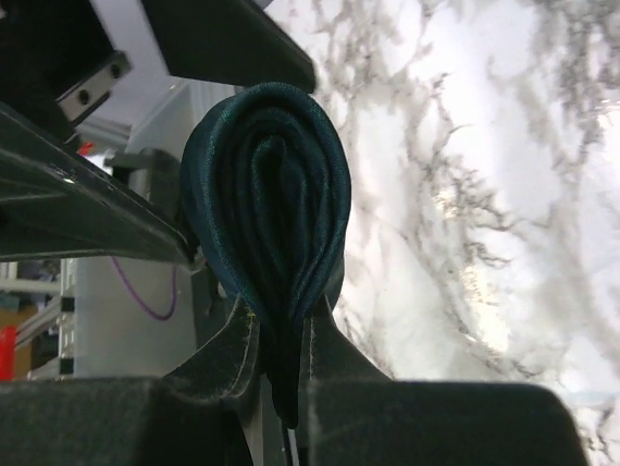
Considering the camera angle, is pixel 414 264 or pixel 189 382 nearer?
pixel 189 382

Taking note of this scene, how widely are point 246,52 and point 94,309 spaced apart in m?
0.722

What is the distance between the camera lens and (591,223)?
277mm

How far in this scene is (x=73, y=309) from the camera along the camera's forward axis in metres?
0.813

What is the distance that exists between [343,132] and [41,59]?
31.0 centimetres

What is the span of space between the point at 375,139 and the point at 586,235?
19.7 cm

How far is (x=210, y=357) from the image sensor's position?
88 millimetres

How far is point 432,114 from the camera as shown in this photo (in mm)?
370

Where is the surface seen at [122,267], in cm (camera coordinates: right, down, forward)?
(-31.3, 5.7, 70.5)

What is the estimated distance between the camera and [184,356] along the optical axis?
546mm

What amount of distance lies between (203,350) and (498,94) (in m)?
0.324

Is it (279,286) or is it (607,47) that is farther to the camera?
(607,47)

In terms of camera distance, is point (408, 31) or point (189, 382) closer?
point (189, 382)

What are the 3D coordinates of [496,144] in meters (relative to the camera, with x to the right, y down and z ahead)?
(0.143, -0.068, 0.328)

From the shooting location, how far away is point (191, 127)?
634 mm

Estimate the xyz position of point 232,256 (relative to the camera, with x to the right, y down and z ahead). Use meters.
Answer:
(-0.019, 0.006, 0.102)

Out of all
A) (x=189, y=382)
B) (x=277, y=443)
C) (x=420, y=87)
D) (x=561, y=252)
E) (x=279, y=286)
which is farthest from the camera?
(x=277, y=443)

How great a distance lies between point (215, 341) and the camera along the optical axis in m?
0.097

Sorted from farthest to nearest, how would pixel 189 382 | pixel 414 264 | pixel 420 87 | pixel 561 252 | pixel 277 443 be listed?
pixel 277 443
pixel 420 87
pixel 414 264
pixel 561 252
pixel 189 382

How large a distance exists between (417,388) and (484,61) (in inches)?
14.64

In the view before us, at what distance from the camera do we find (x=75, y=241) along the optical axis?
128mm

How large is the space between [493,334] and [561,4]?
245 millimetres

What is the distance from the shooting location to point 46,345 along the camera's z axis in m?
0.866
